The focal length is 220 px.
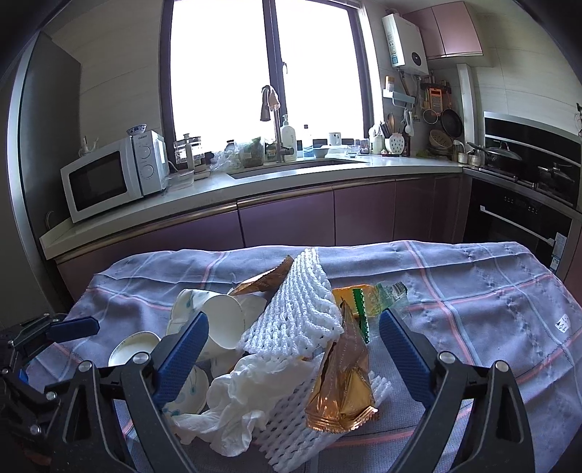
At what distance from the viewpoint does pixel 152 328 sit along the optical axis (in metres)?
0.245

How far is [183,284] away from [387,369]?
1.017 ft

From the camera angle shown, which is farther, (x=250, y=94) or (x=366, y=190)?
(x=250, y=94)

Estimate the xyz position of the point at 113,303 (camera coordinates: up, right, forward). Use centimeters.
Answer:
(-8.4, -29.6, 27.5)

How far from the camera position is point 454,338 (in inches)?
7.43

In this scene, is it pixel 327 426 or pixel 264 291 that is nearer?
pixel 327 426

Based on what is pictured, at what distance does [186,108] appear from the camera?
99.0 cm

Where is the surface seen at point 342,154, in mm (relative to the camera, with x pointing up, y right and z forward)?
(607, 307, 1272)

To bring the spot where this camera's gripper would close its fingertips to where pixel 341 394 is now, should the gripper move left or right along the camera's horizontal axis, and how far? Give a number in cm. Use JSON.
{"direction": "right", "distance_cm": 3.0}

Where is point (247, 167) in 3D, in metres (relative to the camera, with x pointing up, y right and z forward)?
(0.437, -0.234, 1.081)

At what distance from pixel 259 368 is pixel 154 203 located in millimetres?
642

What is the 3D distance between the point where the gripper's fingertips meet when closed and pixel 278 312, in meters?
0.033

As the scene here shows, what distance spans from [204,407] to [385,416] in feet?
0.521

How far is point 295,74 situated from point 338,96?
36.3cm

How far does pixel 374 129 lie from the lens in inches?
54.84

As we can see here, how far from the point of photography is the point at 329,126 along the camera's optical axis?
1349mm

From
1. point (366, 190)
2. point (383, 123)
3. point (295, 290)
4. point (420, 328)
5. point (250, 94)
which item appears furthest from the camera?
point (383, 123)

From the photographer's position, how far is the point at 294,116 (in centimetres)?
125.4

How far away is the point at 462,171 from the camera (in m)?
1.053

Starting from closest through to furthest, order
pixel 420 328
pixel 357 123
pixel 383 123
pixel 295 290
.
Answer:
pixel 295 290 → pixel 420 328 → pixel 383 123 → pixel 357 123

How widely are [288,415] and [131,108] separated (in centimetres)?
136.5

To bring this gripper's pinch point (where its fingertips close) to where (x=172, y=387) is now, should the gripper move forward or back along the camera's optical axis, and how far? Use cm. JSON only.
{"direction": "back", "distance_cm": 6.1}

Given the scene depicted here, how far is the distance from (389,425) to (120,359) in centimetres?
21.6

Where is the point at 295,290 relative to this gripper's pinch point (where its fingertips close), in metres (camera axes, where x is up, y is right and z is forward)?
(0.008, 0.001, 0.037)

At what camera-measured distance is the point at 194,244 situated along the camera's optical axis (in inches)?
25.59

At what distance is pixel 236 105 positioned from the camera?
3.583 feet

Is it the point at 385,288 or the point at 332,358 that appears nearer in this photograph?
the point at 332,358
